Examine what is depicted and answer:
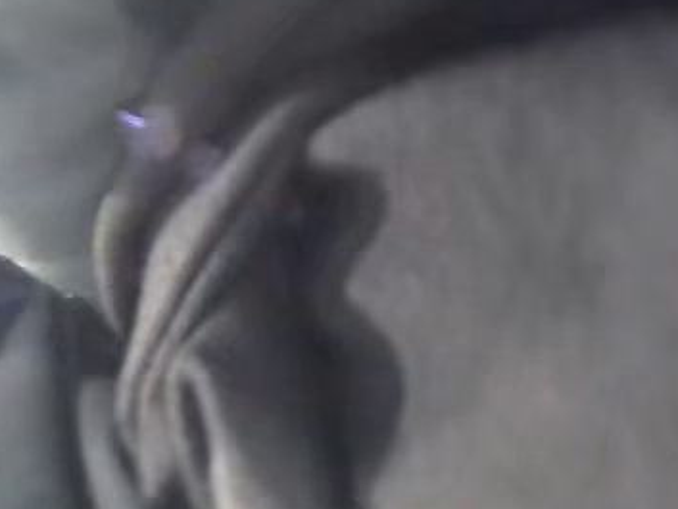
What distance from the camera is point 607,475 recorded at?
0.205ft

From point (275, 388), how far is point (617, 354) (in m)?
0.040

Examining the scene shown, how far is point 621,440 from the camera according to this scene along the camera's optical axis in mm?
63

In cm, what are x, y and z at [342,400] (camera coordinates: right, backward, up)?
(0.0, -7.7, -1.8)

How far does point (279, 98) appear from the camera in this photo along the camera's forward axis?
0.077 metres

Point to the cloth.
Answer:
(609, 339)

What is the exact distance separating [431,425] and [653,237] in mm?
32

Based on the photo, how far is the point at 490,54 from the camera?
0.074 meters

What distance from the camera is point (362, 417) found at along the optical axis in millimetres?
75

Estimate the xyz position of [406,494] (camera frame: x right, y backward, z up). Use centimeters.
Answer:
(0.8, -7.1, -2.8)

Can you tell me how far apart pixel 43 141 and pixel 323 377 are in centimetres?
4.7

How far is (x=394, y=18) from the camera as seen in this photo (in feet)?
0.242

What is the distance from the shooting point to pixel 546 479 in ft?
0.212

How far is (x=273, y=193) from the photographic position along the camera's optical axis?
3.28 inches

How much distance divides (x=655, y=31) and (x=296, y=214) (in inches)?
1.97
